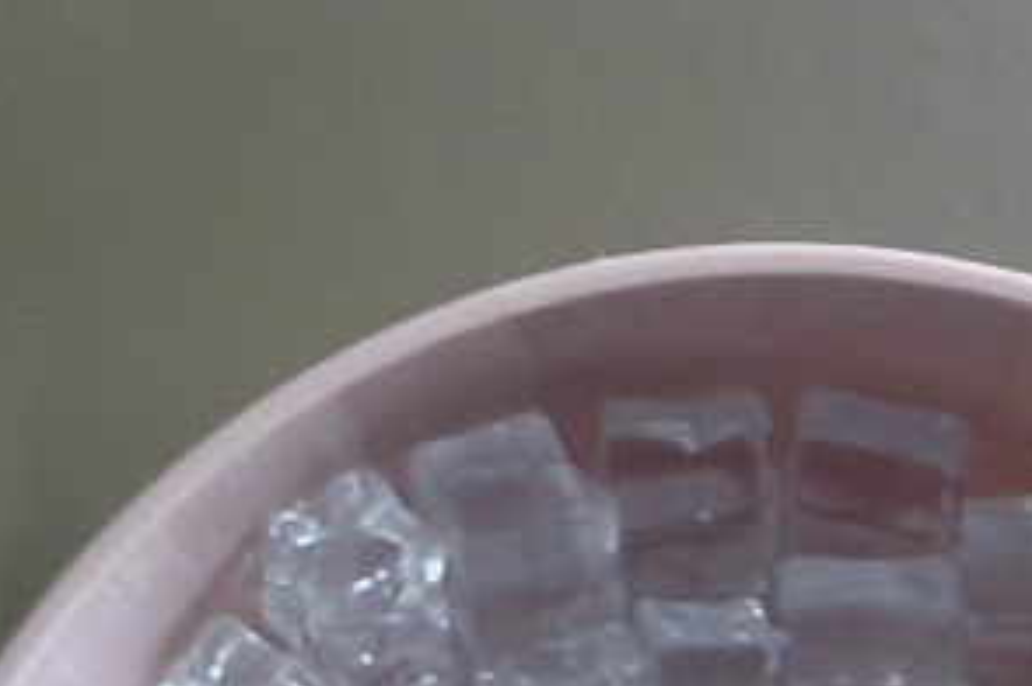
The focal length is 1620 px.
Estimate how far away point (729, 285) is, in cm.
17.8
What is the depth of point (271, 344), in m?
0.273
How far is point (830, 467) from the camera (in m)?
0.220
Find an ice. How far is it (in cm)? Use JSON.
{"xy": [876, 467], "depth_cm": 21.9}
